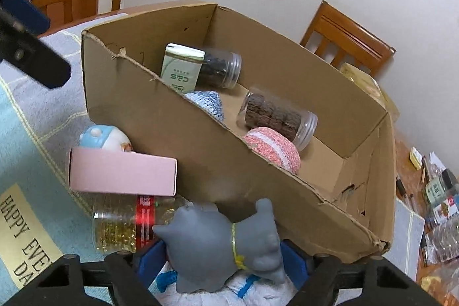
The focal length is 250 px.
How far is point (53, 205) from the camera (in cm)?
17.9
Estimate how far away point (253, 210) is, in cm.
17.0
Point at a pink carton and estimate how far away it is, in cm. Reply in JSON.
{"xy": [124, 172], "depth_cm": 15.5}
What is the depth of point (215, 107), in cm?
24.1
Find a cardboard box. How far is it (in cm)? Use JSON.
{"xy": [299, 196], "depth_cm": 14.0}
